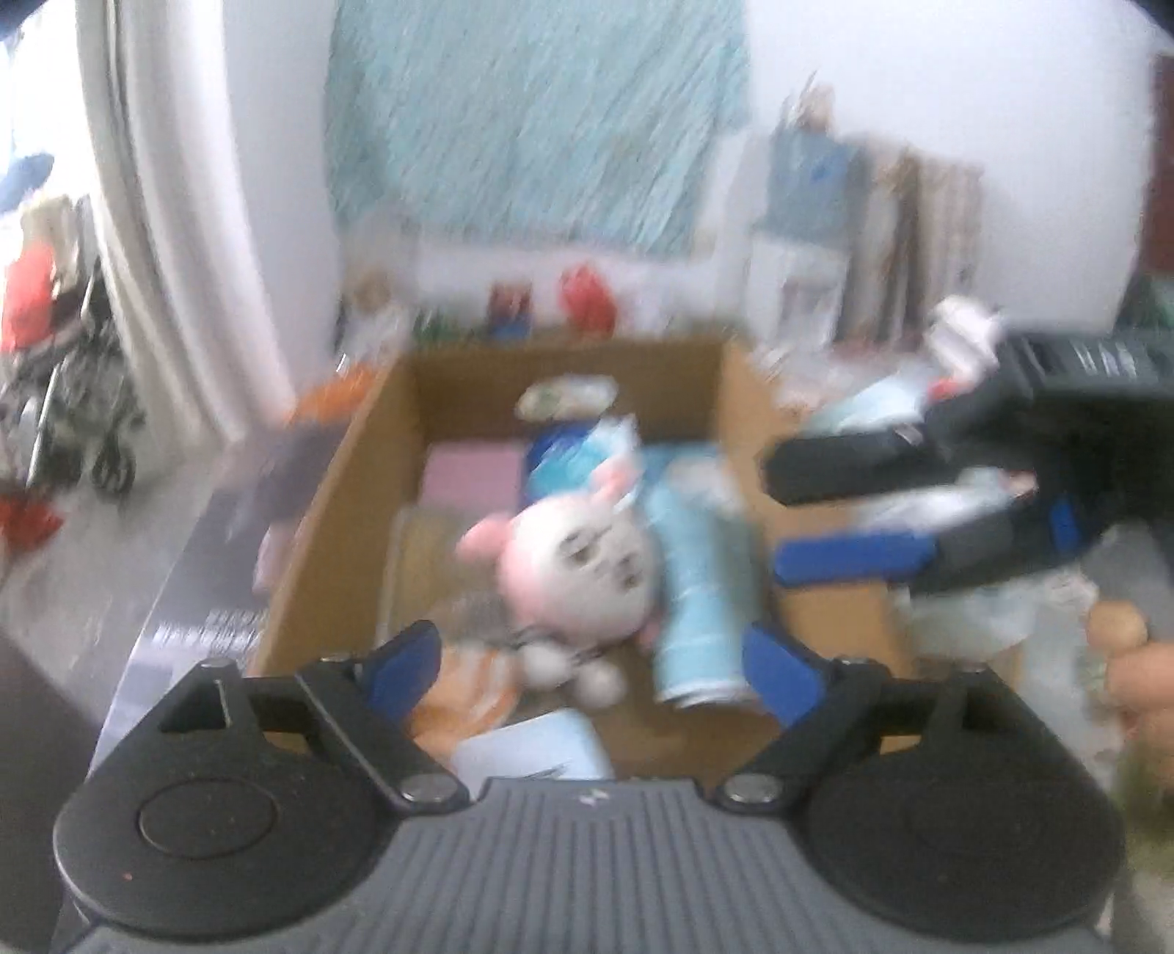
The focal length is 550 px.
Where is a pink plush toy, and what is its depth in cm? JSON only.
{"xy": [577, 561], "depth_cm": 30.1}
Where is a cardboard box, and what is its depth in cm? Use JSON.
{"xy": [690, 389], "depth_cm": 44.7}
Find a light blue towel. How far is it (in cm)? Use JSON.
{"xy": [507, 120], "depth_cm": 135.7}
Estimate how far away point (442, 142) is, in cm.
137.3
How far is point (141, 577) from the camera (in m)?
0.972
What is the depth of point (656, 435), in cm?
47.2
